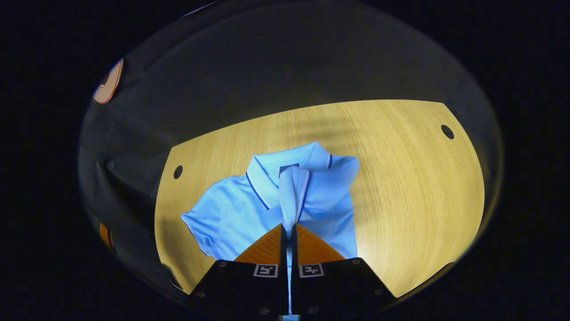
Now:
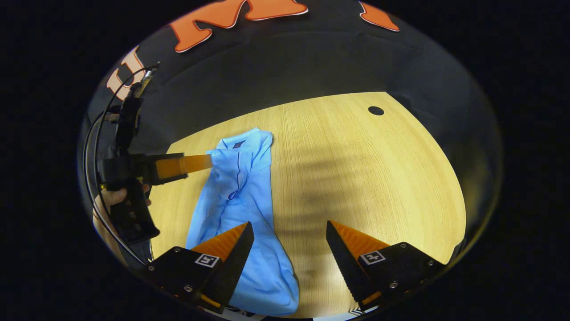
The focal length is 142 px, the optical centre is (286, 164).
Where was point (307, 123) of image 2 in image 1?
[390, 143]
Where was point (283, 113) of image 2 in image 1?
[349, 117]
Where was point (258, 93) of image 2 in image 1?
[314, 82]
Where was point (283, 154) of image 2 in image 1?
[372, 198]
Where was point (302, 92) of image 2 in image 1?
[372, 90]
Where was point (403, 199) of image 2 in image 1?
out of view
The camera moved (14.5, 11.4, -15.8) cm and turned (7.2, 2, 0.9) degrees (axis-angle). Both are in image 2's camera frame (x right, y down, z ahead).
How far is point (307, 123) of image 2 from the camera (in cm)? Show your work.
Same point in image 1: (390, 143)
Lens distortion: too large to triangulate
Depth ~ 40.4 cm
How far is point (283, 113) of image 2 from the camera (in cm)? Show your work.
Same point in image 1: (349, 117)
Lens distortion: too large to triangulate
Depth ~ 47.1 cm
